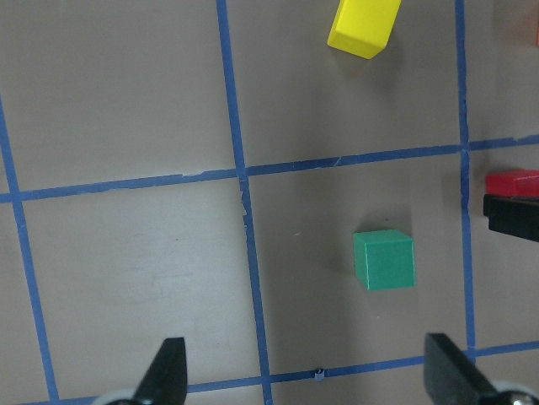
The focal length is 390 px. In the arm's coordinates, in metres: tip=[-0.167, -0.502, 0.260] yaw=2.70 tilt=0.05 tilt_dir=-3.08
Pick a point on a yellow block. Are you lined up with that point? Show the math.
Yellow block: pixel (364, 25)
Where the gripper would land: (274, 235)
Offset right in the image ≈ 0.083 m
Offset up in the image ≈ 0.199 m
Image right, in the arm's axes = (cos(yaw), sin(yaw)) = (cos(2.70), sin(2.70)) = (-0.904, 0.427)
Image up, in the arm's axes = (-sin(yaw), cos(yaw)) = (-0.427, -0.904)
Move = offset right · image right + offset up · image up = 0.083 · (-0.904, 0.427) + 0.199 · (-0.427, -0.904) = (-0.160, -0.144) m
Target = tip + move = (-0.167, -0.502) + (-0.160, -0.144) = (-0.327, -0.646) m
Distance to move = √((-0.160)² + (-0.144)²) = 0.215 m
Lined up (within 0.02 m)? 0.215 ≥ 0.02, so no
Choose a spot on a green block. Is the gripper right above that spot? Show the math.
Green block: pixel (383, 259)
Where the gripper would land: (274, 235)
Offset right in the image ≈ 0.105 m
Offset up in the image ≈ -0.018 m
Image right, in the arm's axes = (cos(yaw), sin(yaw)) = (cos(2.70), sin(2.70)) = (-0.904, 0.427)
Image up, in the arm's axes = (-sin(yaw), cos(yaw)) = (-0.427, -0.904)
Move = offset right · image right + offset up · image up = 0.105 · (-0.904, 0.427) + (-0.018) · (-0.427, -0.904) = (-0.087, 0.061) m
Target = tip + move = (-0.167, -0.502) + (-0.087, 0.061) = (-0.254, -0.441) m
Distance to move = √((-0.087)² + 0.061²) = 0.106 m
Lined up (within 0.02 m)? 0.106 ≥ 0.02, so no
